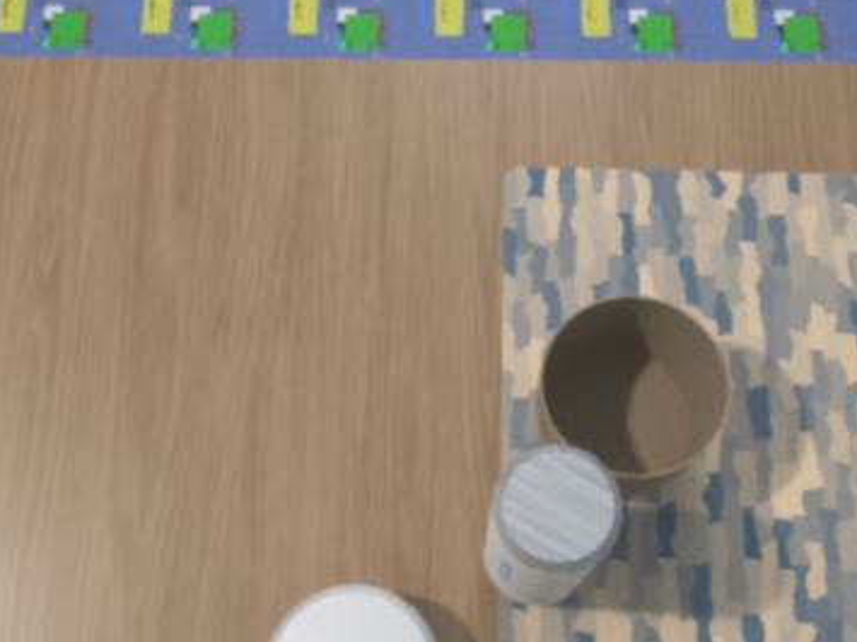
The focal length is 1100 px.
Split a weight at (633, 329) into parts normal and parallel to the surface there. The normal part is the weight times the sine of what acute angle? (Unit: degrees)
4

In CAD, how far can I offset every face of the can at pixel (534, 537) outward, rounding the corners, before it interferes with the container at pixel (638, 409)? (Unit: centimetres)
1.1

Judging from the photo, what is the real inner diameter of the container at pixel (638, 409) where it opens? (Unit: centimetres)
8.8

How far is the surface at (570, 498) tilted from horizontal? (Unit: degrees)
0

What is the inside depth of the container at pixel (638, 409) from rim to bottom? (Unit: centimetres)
6.7

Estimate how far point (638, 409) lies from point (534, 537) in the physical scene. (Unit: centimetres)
16.9

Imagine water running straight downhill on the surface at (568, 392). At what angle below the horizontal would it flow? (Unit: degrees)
0

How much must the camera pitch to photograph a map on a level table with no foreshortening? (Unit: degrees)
20

